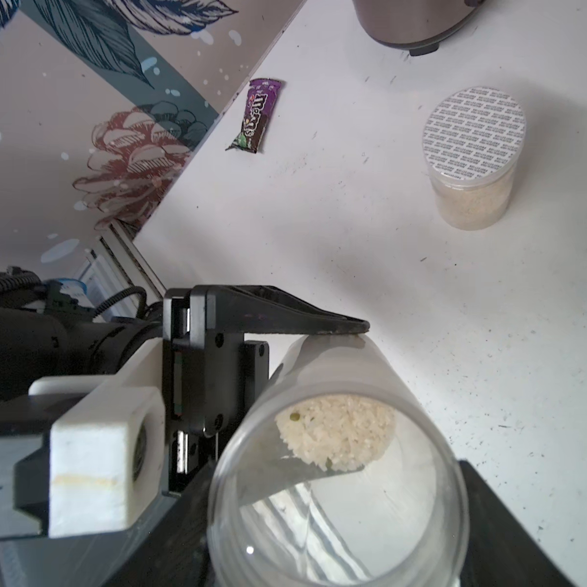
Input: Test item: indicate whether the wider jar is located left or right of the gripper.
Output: Right.
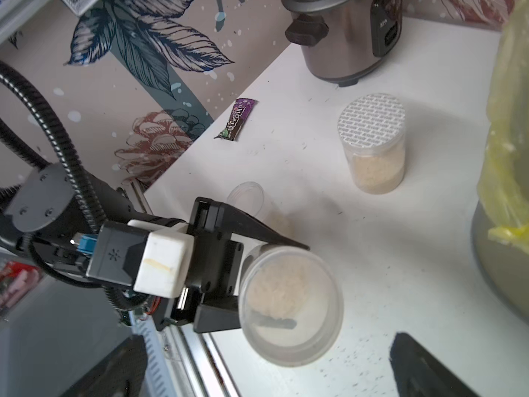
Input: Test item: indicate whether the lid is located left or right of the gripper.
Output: Right.
